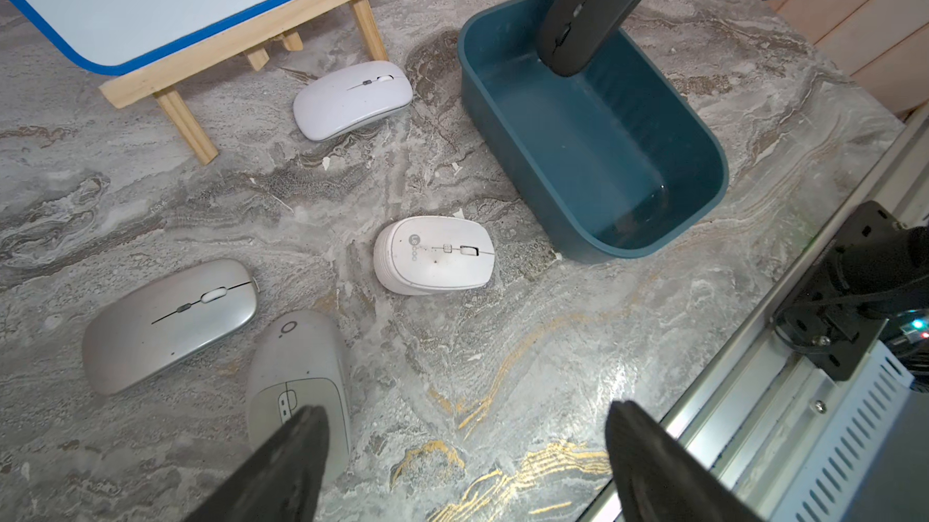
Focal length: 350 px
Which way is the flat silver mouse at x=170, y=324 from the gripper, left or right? left
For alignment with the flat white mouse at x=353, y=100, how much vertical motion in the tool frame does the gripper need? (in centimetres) 3.2 up
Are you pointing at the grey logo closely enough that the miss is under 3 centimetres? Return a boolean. False
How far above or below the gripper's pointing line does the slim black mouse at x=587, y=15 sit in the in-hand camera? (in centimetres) 9.4 up
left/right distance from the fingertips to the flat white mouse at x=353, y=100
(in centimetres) 10.2 left
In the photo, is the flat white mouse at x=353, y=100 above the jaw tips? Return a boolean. True
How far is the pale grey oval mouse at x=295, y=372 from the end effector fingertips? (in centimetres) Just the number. 17.5
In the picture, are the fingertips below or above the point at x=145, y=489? Above
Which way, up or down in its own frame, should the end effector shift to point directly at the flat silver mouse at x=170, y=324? down
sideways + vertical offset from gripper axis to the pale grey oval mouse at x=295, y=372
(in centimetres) 11.0 left, then 9.7 down
